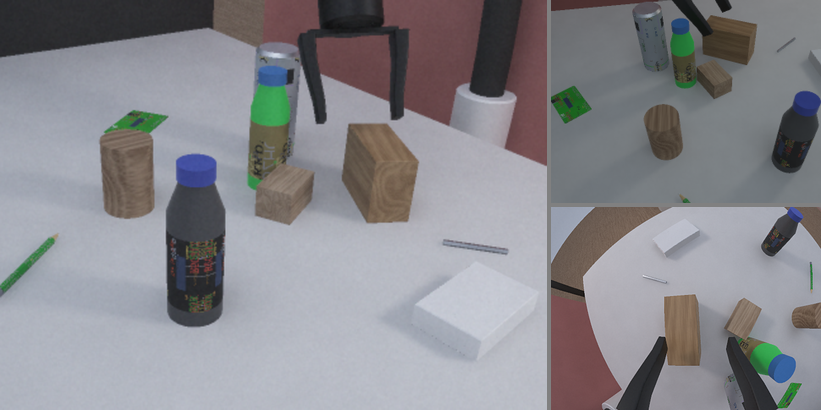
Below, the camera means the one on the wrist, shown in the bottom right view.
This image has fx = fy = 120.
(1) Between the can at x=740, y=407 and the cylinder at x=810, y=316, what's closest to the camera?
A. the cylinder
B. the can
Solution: B
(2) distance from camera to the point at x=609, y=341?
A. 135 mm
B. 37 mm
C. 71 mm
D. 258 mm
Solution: D
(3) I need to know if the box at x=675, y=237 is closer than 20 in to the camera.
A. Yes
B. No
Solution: A
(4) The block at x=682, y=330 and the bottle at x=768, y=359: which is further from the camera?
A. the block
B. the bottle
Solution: A
